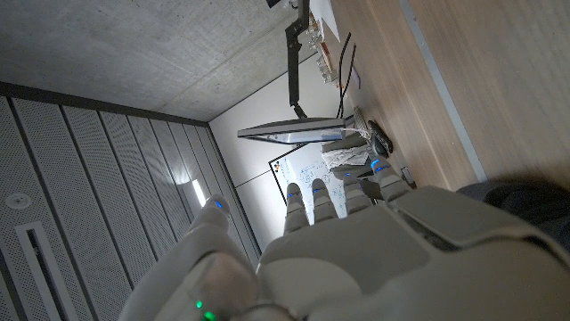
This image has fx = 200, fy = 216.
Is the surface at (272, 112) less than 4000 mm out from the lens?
Yes.
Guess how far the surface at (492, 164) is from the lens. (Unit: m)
0.212
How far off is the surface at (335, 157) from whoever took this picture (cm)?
155.7
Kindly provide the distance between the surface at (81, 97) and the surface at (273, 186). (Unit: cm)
180.3
